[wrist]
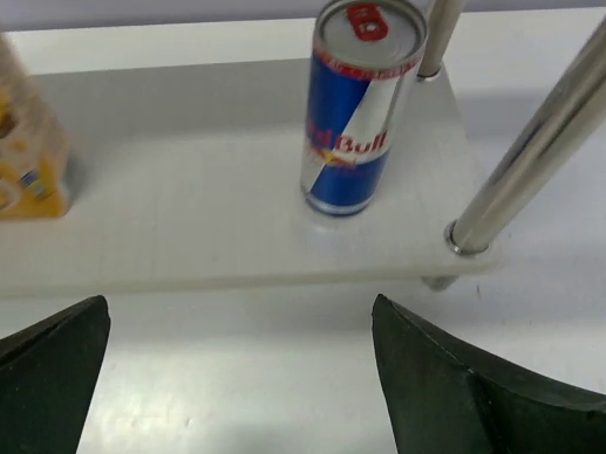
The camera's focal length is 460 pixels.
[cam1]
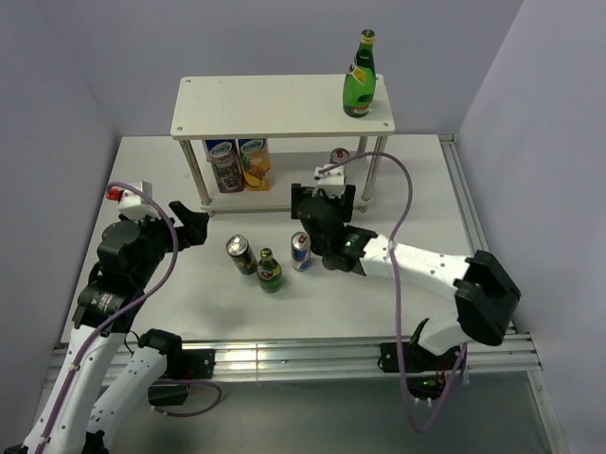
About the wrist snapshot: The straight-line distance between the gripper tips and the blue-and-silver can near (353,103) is 124 mm.
